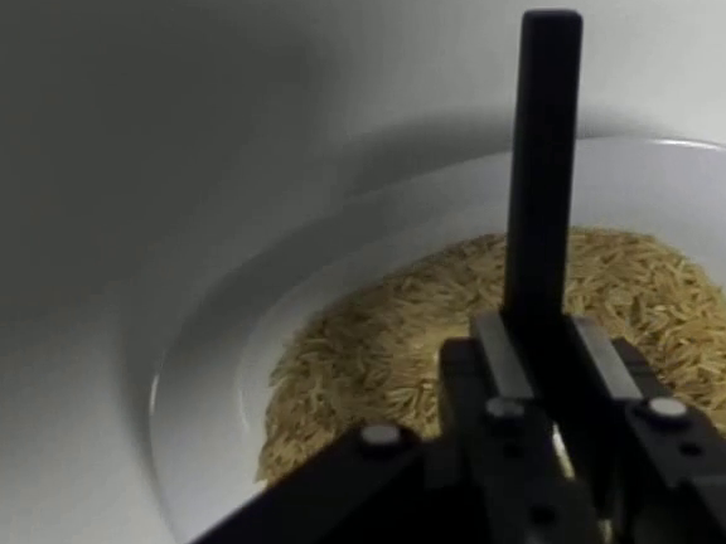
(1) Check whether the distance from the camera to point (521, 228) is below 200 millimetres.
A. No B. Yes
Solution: B
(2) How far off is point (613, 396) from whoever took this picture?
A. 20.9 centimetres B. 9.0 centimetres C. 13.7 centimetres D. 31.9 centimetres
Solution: C
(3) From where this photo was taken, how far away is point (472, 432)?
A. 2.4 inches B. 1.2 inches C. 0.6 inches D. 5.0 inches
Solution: D
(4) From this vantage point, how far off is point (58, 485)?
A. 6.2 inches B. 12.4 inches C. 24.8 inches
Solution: B
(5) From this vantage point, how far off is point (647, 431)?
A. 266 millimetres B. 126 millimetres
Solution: B
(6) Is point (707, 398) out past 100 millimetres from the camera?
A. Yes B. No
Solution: A
